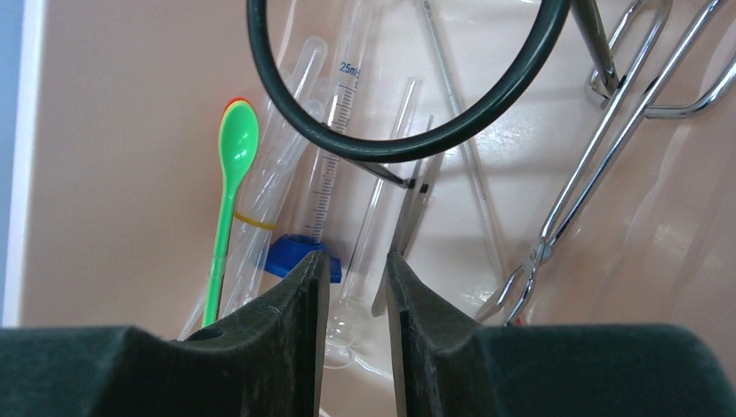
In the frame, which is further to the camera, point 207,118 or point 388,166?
point 388,166

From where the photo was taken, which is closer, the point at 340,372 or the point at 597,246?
the point at 597,246

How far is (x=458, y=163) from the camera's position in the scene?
0.21 m

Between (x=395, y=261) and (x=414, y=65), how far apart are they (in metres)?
0.13

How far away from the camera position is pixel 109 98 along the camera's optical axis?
13.8 cm

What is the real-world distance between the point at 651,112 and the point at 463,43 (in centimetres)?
9.4

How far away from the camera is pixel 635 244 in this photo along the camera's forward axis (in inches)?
7.19

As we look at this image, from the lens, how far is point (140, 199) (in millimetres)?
161

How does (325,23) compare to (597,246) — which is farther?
(325,23)

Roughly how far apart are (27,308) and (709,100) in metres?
0.29

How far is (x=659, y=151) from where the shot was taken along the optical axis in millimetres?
175

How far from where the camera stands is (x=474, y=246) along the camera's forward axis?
0.21 m

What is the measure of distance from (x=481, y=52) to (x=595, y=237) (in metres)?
0.11

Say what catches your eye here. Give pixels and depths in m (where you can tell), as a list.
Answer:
- green spoon [237,134]: 0.175 m
- glass tube [361,238]
- ring stand [391,153]
- cylinder [324,188]: 0.233 m

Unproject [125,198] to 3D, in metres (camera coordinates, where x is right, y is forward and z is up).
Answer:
(-0.098, 0.156, 0.004)

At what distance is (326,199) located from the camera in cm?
23.5

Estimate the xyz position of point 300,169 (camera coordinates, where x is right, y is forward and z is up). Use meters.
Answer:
(-0.039, 0.227, 0.023)

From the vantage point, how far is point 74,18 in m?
0.12
